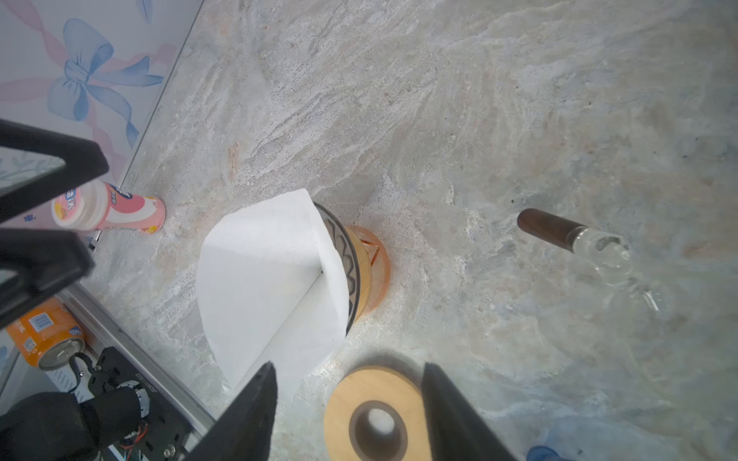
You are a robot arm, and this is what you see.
[request] The point at (431, 233) is how far from the camera?
[reply] It's 30.2 cm away.
[request] Work out how far the point at (312, 65) is from the camera's viewpoint.
[reply] Somewhere near 37.6 cm.
[request] How far off is the point at (242, 229) from whoever took this picture?
[reply] Estimated at 15.9 cm.
[request] Determine the distance from the point at (82, 368) to the point at (472, 321).
[reply] My estimate is 59.2 cm.
[request] Give me the difference in range between the point at (62, 91) and the point at (525, 335), the first being farther.
[reply] 14.2 cm farther.
[request] Could you tell me how far apart the point at (525, 335) and the point at (431, 233) really are?
[reply] I'd say 13.5 cm.
[request] Given the point at (472, 321) and the point at (82, 368), return the one closer to the camera.
[reply] The point at (472, 321) sits closer.
